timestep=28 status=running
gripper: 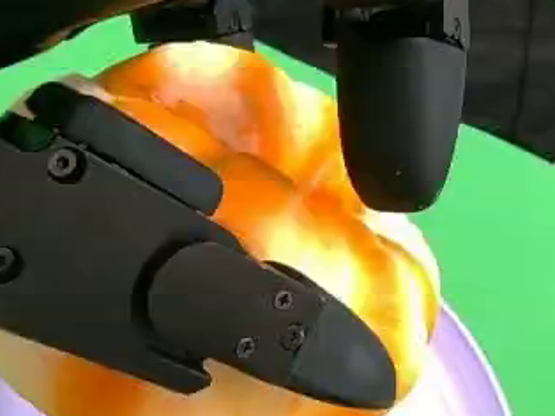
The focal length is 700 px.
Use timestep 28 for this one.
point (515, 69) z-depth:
944 mm.
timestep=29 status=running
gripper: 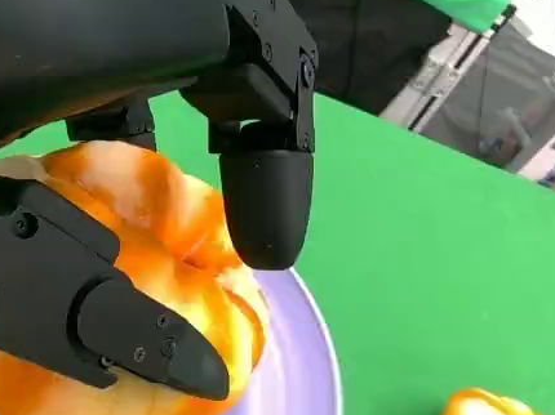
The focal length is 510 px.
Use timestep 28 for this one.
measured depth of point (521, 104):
975 mm.
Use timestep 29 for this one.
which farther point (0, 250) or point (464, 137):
Point (464, 137).
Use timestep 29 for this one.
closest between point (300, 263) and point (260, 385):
Point (260, 385).
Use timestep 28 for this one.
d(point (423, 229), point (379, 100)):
287 mm.
